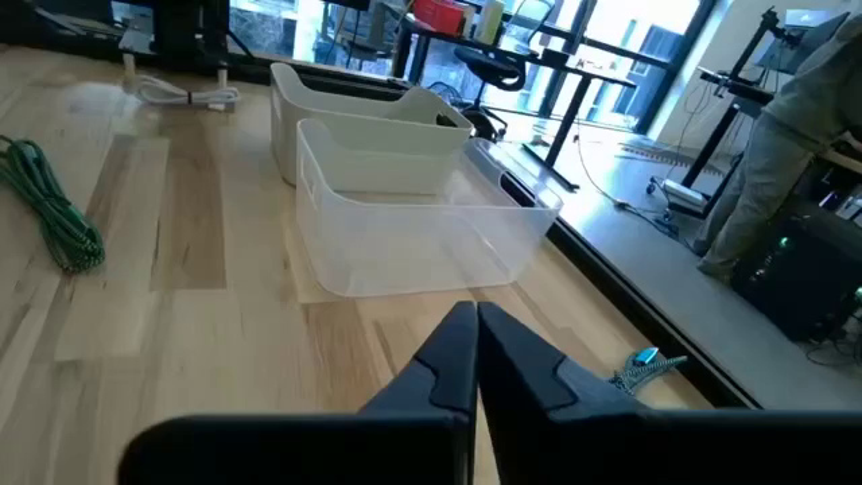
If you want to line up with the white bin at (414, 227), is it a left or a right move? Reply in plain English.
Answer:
Aligning the TCP with the white bin at (414, 227) requires a shift to the left.
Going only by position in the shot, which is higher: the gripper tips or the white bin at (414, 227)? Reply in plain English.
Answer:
The white bin at (414, 227) is higher in the shot.
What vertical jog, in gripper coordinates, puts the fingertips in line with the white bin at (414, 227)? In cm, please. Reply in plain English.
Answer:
The gripper's vertical error to the white bin at (414, 227), expressed in its own frame, is 3.5 cm down.
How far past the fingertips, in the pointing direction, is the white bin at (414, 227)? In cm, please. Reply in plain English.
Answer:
The along-axis distance from the fingertips to the white bin at (414, 227) works out to 17.8 cm.
